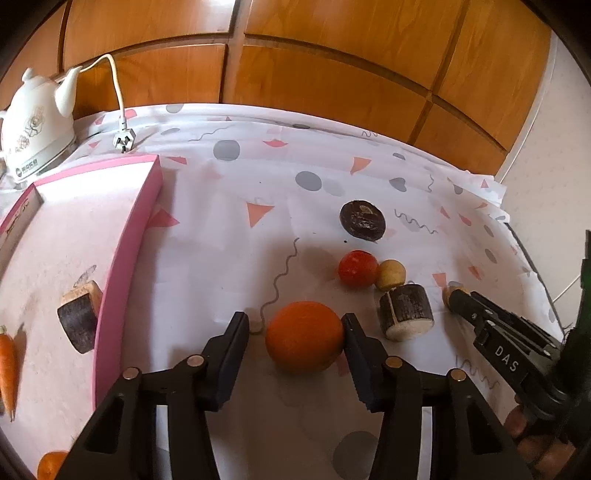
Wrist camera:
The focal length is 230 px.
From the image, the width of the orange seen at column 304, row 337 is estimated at 3.7 centimeters.
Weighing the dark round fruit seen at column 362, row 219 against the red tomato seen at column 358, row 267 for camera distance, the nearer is the red tomato.
